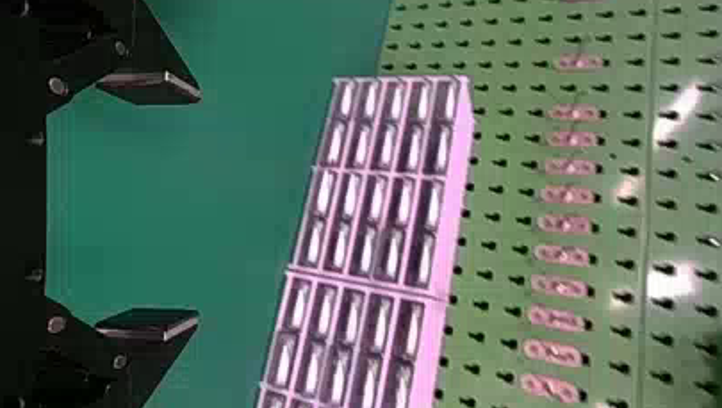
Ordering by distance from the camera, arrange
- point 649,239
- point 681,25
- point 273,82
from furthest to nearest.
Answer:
point 681,25 > point 649,239 > point 273,82

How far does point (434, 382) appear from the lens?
588 millimetres

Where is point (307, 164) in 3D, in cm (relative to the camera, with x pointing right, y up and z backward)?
(-8.3, 6.1, -60.5)

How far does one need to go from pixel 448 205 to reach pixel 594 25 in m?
0.45

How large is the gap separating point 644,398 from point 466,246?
31.5 centimetres

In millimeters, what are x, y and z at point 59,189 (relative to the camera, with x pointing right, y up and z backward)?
(-223, 11, -287)

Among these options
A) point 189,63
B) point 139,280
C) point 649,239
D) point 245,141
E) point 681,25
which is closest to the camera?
point 139,280

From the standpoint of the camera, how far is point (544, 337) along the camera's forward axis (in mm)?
568

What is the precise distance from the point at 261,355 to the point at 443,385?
0.932ft

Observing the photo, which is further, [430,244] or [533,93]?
[533,93]

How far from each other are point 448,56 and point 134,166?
2.038ft

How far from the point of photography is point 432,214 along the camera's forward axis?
1.714 feet

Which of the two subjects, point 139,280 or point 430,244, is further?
point 430,244

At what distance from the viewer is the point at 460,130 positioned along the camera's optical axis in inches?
23.39

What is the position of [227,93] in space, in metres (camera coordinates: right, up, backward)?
(-0.150, 0.124, -0.436)

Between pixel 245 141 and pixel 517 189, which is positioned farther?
pixel 517 189

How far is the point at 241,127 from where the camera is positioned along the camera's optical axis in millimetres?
461

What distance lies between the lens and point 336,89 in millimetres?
646

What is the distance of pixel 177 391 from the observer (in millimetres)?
404

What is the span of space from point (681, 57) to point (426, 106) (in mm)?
437

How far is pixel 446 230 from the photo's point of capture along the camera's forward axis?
566 mm

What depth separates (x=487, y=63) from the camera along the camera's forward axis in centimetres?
73.1

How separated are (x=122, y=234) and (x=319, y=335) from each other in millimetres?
295
